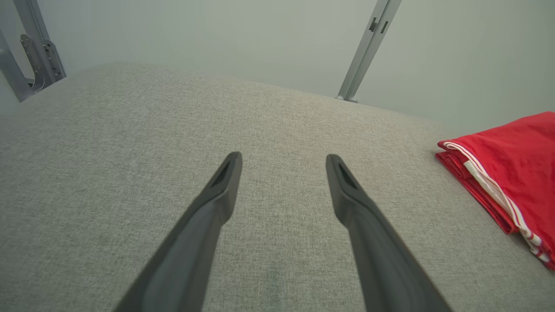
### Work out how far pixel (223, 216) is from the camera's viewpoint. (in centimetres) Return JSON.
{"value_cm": 7.9}

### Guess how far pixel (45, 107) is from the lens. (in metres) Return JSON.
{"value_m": 0.240}

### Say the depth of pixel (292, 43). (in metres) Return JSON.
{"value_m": 0.639}

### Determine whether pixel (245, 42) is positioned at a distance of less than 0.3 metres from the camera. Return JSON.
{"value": false}

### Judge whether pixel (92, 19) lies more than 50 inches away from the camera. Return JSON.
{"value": false}

